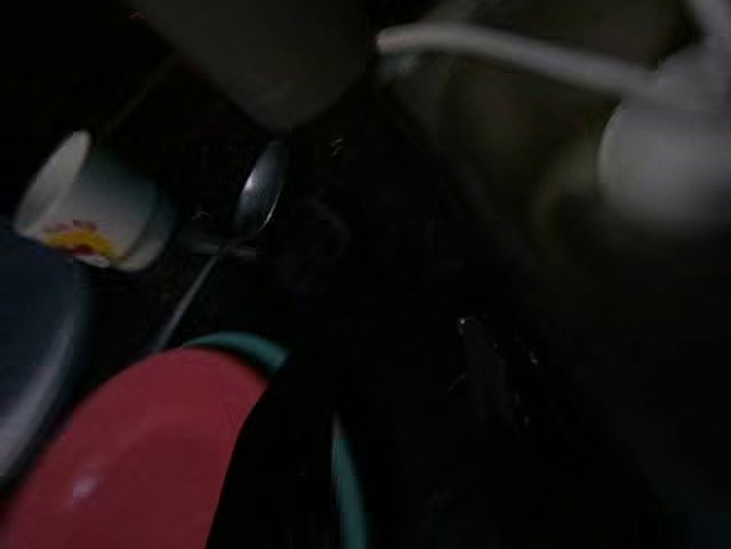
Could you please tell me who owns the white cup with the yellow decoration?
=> I'm sorry, but I can't tell from the photo who owns the cup.
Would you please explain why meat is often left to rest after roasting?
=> Resting lets the juices settle back through the meat, so less is lost when it is carved.
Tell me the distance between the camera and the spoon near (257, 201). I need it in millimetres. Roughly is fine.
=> 291
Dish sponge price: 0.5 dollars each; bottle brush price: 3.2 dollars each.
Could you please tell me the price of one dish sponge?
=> 0.5 dollars
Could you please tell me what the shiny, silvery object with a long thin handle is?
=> A metal spoon
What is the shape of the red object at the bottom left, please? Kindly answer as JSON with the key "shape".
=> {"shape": "round"}
